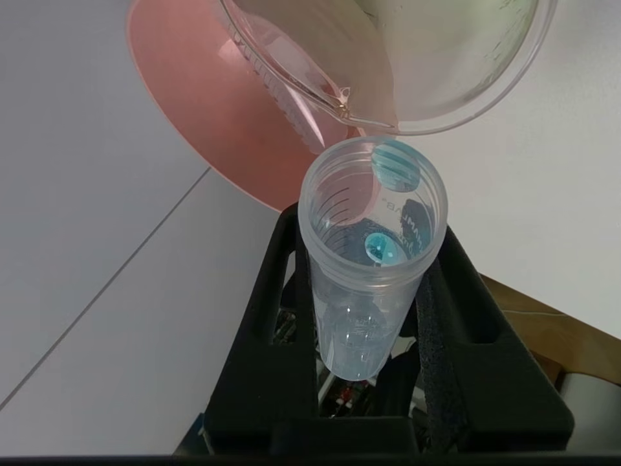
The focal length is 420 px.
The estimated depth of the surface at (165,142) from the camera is 14.4 inches.
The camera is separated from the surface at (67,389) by 15.0 inches.
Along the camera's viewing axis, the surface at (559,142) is 8.2 inches out.
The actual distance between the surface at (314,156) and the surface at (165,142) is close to 6.1 inches.
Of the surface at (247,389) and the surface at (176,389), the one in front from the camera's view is the surface at (247,389).
